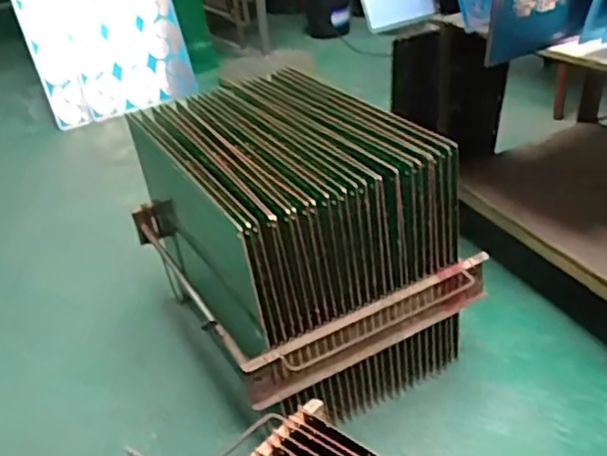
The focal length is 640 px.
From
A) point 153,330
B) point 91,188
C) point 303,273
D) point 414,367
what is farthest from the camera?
point 91,188

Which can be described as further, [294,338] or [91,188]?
[91,188]

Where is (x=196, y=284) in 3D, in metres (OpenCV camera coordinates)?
(-0.190, 0.100, 1.140)

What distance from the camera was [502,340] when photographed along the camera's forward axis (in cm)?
108.2

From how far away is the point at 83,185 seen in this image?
1.884 m

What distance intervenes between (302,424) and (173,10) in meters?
1.684

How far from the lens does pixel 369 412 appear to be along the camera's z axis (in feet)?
3.234

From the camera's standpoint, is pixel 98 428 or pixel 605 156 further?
pixel 605 156

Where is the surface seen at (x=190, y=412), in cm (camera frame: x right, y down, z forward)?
(-18.2, 29.7, 103.1)

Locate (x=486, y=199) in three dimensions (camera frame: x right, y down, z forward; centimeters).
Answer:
(33.7, -5.2, 117.6)

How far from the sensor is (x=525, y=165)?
52.15 inches

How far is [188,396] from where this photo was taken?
3.485ft

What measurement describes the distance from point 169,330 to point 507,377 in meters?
0.611

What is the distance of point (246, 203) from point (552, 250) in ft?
1.820

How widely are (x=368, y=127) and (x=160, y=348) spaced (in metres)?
0.561

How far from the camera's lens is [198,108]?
1.070m

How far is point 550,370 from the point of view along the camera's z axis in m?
1.017

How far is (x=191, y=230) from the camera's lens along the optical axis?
3.786ft

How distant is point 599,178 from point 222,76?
1297mm

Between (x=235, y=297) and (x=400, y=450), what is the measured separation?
341 mm

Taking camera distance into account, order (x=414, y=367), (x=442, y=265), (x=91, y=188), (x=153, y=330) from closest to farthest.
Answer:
(x=442, y=265) < (x=414, y=367) < (x=153, y=330) < (x=91, y=188)

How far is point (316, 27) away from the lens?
2.441 metres

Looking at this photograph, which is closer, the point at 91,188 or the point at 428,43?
the point at 428,43
